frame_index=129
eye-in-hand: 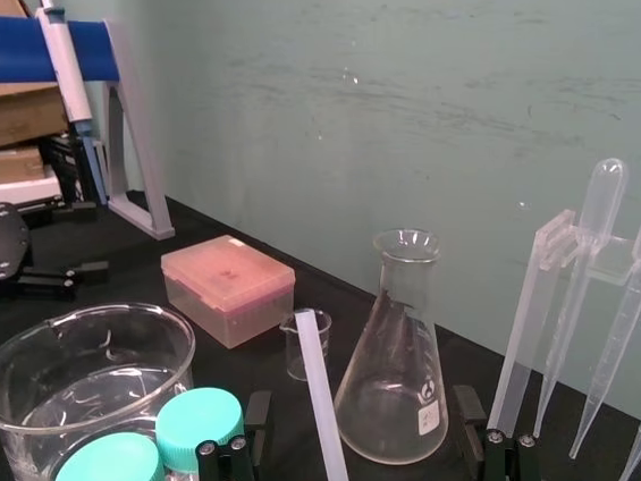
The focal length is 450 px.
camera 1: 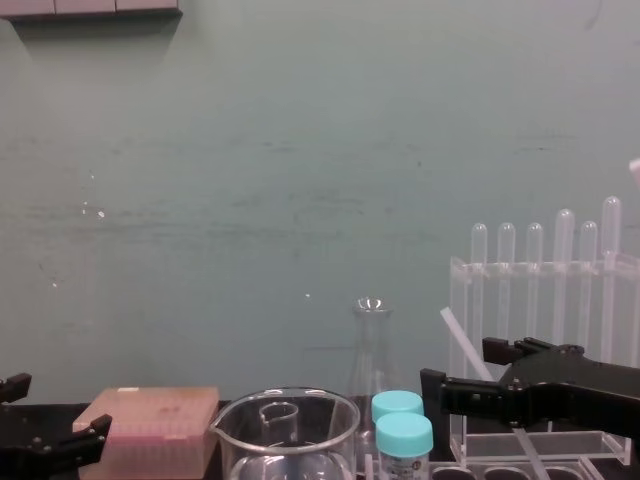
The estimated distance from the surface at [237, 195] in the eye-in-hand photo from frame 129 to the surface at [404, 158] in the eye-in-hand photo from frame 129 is 21 inches.
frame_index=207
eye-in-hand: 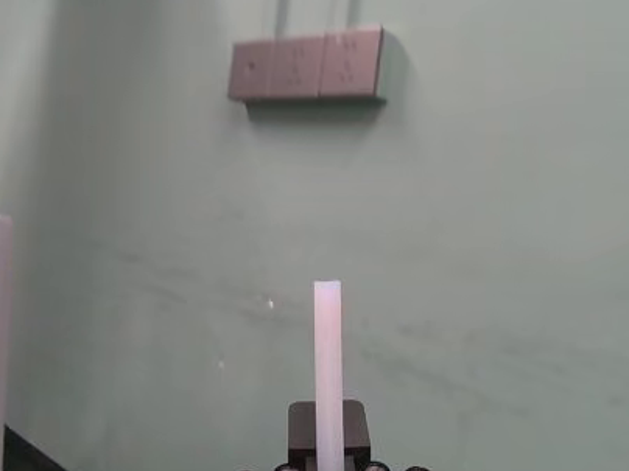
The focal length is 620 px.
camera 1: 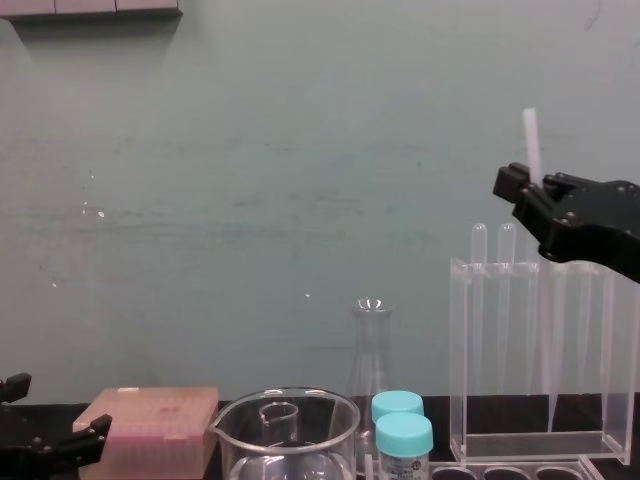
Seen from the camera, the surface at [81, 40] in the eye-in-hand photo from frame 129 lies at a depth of 22 inches.
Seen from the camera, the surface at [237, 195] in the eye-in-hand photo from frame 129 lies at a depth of 45 inches.
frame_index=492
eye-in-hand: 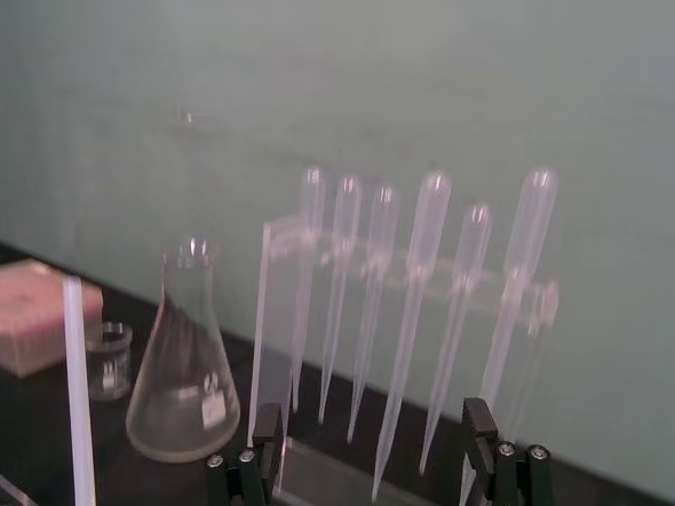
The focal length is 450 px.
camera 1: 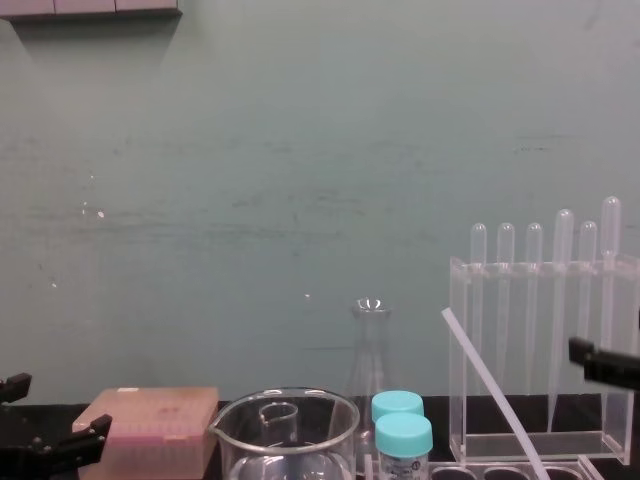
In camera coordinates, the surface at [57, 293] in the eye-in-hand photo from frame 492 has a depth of 17 inches.
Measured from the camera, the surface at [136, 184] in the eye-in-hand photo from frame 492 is 36 inches away.
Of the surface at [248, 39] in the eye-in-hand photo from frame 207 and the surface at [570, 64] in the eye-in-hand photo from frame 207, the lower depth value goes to the surface at [570, 64] in the eye-in-hand photo from frame 207.
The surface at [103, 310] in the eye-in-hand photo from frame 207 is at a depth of 45 inches.
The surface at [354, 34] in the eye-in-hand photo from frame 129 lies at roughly 29 inches from the camera.
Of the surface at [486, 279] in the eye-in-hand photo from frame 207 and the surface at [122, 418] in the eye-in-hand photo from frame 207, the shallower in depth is the surface at [486, 279] in the eye-in-hand photo from frame 207.
